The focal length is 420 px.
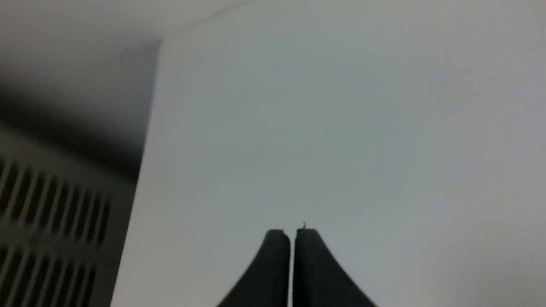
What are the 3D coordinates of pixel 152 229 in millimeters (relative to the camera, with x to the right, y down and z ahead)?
(-99, 63, 349)

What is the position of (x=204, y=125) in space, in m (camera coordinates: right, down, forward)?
(-0.062, -0.026, 0.382)

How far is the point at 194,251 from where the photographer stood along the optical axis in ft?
1.042

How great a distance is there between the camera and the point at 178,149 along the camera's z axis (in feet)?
1.254

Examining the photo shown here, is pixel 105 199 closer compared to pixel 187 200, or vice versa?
pixel 187 200

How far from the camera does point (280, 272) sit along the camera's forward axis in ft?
0.294

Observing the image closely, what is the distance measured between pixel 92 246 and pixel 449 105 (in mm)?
511

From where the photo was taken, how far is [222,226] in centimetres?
31.7

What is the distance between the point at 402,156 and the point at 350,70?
91 millimetres

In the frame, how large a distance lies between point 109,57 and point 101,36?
36 millimetres

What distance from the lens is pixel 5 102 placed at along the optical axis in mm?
607

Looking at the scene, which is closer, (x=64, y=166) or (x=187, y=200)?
(x=187, y=200)

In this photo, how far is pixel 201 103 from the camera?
1.309 feet

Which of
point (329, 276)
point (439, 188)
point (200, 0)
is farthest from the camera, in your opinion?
point (200, 0)

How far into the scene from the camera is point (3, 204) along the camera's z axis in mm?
515

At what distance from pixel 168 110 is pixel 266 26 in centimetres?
12.6

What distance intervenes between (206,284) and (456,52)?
0.241m

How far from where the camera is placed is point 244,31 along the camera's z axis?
0.422 meters

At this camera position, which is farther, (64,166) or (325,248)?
(64,166)

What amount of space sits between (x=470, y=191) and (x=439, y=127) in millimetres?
49

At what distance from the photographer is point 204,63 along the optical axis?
0.427 m

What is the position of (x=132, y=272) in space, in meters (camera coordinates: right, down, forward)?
(-0.111, 0.095, 0.336)

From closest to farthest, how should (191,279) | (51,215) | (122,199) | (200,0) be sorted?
(191,279) → (200,0) → (51,215) → (122,199)
